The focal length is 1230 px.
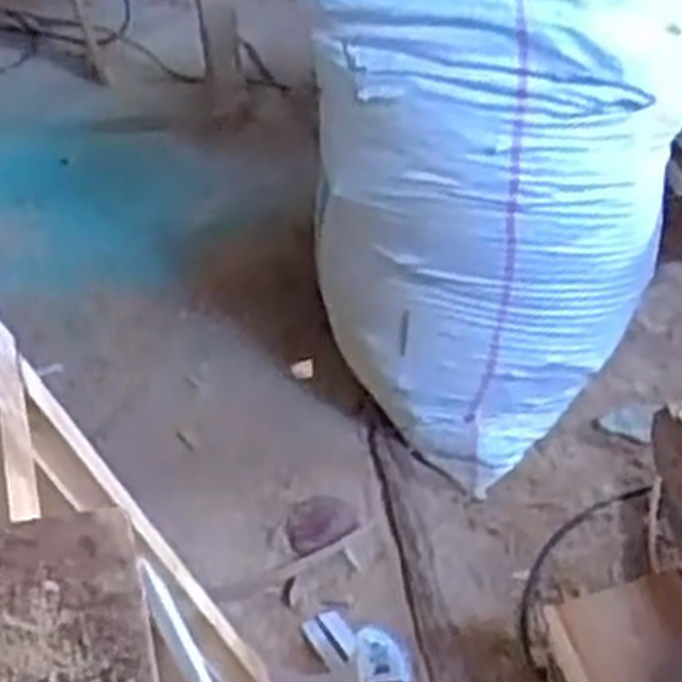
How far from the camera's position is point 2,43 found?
2.479 metres

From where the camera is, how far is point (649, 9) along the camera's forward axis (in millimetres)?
1341

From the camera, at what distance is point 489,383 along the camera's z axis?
1.548 metres

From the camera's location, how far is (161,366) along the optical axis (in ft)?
5.725

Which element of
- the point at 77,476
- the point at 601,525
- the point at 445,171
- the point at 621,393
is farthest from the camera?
the point at 621,393

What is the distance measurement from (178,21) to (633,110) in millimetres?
1328

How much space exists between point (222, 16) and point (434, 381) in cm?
96.2

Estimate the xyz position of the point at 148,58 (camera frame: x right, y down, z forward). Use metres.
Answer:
(-0.386, -0.564, 2.477)

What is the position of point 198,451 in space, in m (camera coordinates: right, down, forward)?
(-0.194, 0.150, 1.673)

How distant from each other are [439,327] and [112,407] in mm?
490

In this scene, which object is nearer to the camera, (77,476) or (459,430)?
(77,476)

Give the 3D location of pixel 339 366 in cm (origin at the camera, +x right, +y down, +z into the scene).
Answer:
(-0.3, 3.7, 177.9)

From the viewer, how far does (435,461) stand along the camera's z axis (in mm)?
1590

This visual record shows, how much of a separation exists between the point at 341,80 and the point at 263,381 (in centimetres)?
53.5

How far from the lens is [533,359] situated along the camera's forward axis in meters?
1.554

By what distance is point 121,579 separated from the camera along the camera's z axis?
19.11 inches

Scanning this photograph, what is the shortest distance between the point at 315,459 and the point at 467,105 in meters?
0.550

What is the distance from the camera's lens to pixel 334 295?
173.8cm

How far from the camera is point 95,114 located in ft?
7.397

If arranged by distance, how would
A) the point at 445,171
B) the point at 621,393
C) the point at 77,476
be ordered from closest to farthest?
the point at 77,476, the point at 445,171, the point at 621,393

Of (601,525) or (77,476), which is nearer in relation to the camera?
(77,476)

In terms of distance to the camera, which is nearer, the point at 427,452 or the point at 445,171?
the point at 445,171

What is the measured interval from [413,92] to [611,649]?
24.57 inches
